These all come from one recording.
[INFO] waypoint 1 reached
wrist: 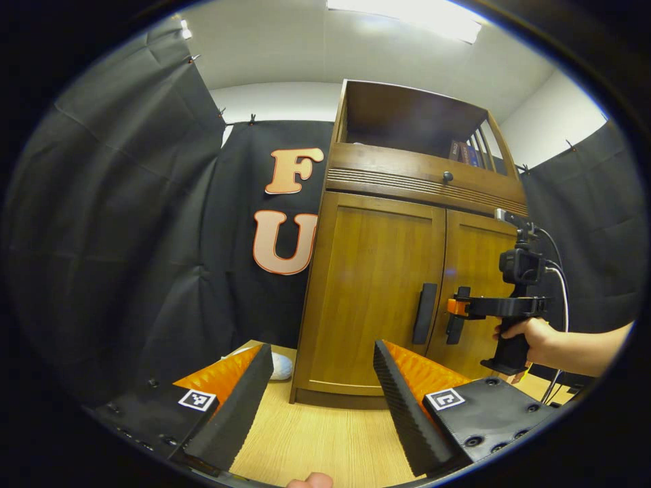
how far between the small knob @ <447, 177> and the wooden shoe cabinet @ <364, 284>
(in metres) 0.336
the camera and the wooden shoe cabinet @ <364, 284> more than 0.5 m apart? nope
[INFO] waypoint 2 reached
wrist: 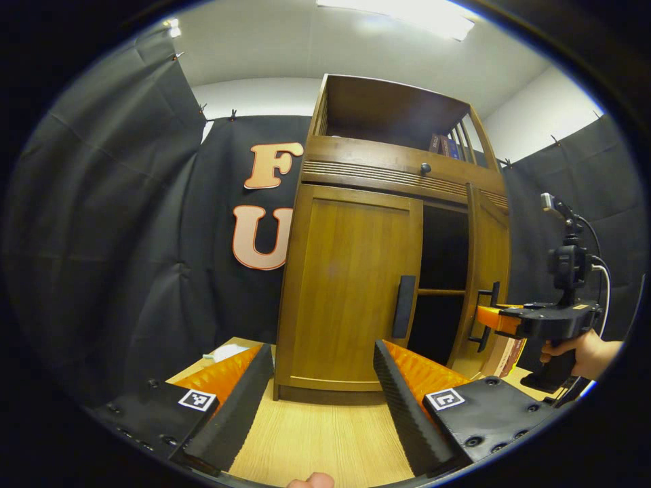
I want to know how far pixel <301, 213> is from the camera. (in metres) 0.428
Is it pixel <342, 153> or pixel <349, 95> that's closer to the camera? pixel <342, 153>
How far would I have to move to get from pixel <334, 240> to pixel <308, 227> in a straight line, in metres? 0.059
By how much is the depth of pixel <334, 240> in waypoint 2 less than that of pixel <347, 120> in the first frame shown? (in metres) 0.352
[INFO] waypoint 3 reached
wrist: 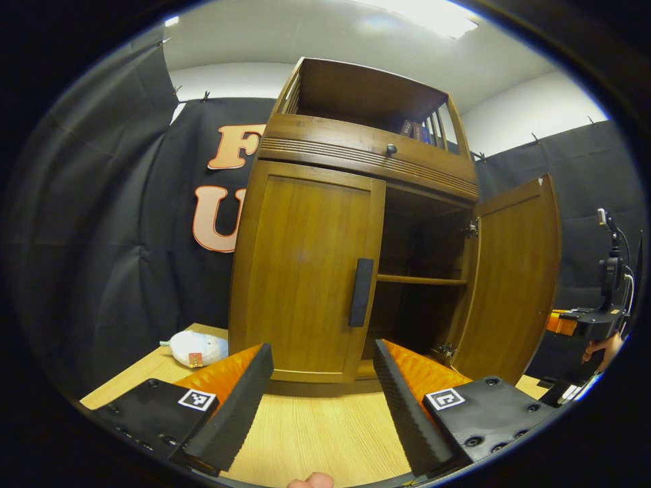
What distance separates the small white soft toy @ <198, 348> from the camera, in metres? 0.422
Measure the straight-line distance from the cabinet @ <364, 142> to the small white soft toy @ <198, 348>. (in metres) 0.692
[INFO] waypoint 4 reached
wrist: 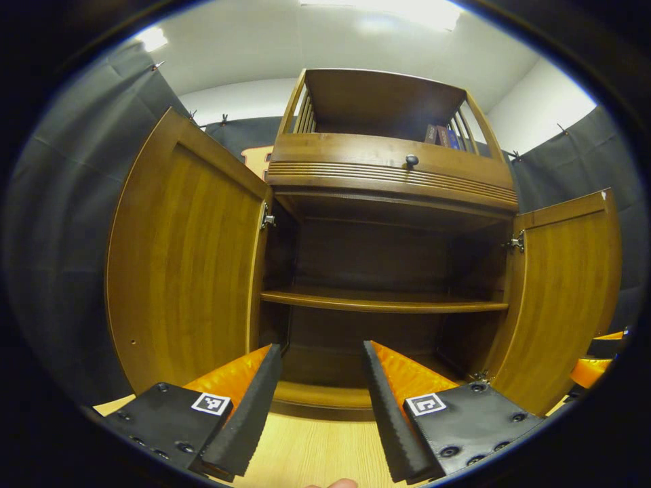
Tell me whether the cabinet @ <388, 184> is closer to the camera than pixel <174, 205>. nope
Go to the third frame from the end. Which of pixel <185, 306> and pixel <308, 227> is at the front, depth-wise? pixel <308, 227>
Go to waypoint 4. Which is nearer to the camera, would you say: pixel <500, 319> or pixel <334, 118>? pixel <500, 319>
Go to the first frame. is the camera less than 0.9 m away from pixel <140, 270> yep
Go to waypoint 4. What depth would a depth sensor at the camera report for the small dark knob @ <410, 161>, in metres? 0.364
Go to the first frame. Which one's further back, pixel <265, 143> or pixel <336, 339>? pixel <265, 143>
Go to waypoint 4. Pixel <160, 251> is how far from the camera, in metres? 0.158
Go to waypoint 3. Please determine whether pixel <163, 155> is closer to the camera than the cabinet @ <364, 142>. nope
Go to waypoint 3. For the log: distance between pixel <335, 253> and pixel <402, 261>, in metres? 0.484
